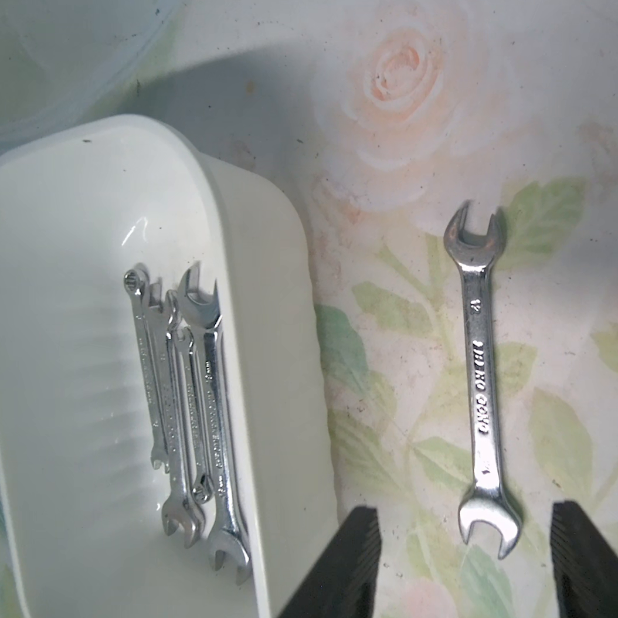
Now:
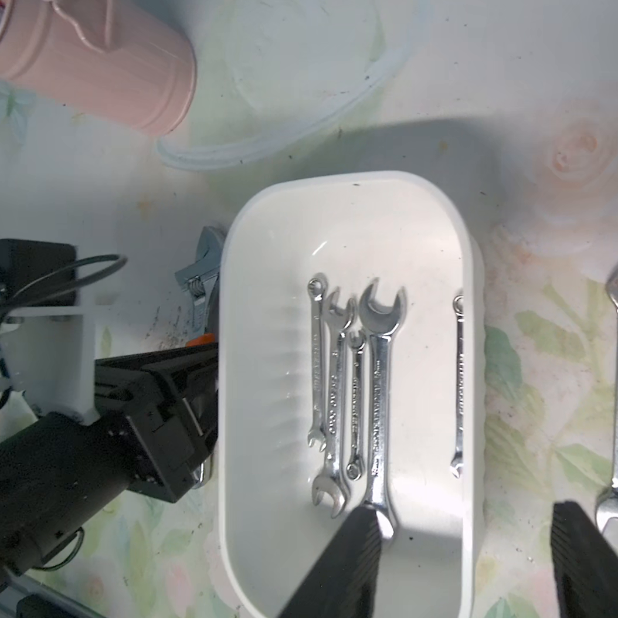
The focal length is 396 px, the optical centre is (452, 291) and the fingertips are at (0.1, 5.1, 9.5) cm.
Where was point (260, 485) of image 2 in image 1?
[85, 520]
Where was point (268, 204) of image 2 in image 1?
[8, 182]
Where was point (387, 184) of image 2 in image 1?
[123, 135]
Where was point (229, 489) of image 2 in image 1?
[21, 535]
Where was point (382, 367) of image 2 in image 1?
[213, 368]
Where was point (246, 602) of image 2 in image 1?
out of view
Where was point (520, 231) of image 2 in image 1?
[346, 184]
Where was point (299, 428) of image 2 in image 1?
[138, 450]
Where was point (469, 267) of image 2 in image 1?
[222, 234]
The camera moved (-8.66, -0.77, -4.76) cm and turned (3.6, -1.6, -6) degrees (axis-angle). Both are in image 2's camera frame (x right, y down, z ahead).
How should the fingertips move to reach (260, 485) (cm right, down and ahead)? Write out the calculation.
Same point in image 1: (85, 520)
Lens distortion: small
With the camera's turn undone = (85, 520) rotated by (-3.6, 1.6, 6) degrees = (69, 508)
Parallax in x = 69 − 260 = -191 px
Pixels from centre = 69 − 452 = -383 px
Depth = (focal length × move right − pixels from centre × move ahead) / parallax = (396 × (-8.66) − (-383) × (-4.76)) / (-191) = (-3429.36 − 1823.08) / (-191) = -5252.44 / (-191) = 27.5 cm
Right of the camera ≈ -13.4 cm
Down from the camera ≈ 12.5 cm
Offset = (right, down, depth) − fingertips = (-13.4, 12.5, 27.5) − (0.1, 5.1, 9.5) = (-13.5, 7.4, 18.0) cm
Between the fingers? no
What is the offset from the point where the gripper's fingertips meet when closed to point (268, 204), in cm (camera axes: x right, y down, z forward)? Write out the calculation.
Same point in image 1: (8, 182)
Lens distortion: small
With the camera's turn undone = (8, 182) rotated by (-3.6, 1.6, 6) degrees = (52, 168)
Parallax in x = 52 − 268 = -216 px
Pixels from centre = 52 − 452 = -400 px
Depth = (focal length × move right − pixels from centre × move ahead) / parallax = (396 × (-8.66) − (-400) × (-4.76)) / (-216) = (-3429.36 − 1904) / (-216) = -5333.36 / (-216) = 24.7 cm
Right of the camera ≈ -11.6 cm
Down from the camera ≈ -5.1 cm
Offset = (right, down, depth) − fingertips = (-11.6, -5.1, 24.7) − (0.1, 5.1, 9.5) = (-11.7, -10.2, 15.2) cm
Between the fingers? no
